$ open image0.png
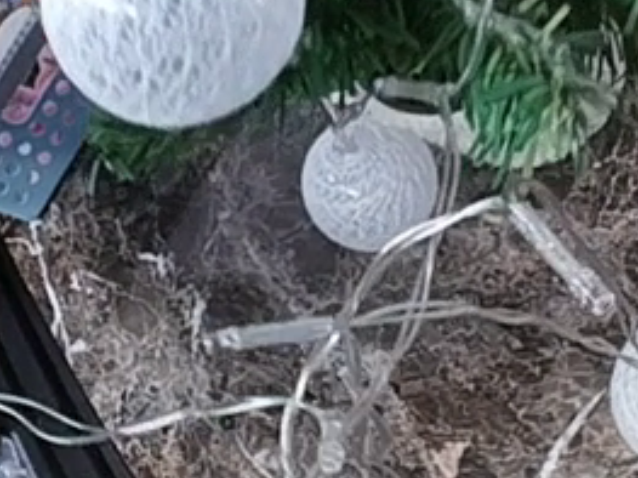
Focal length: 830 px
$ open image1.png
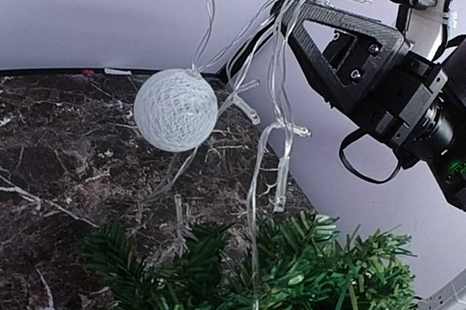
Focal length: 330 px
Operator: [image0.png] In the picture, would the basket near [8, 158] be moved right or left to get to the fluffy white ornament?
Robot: right
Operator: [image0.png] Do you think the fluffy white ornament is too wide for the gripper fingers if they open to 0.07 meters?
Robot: Nope
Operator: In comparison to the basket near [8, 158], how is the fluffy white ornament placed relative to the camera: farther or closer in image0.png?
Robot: closer
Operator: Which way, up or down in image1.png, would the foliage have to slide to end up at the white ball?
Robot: up
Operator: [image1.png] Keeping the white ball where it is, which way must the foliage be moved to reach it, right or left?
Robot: left
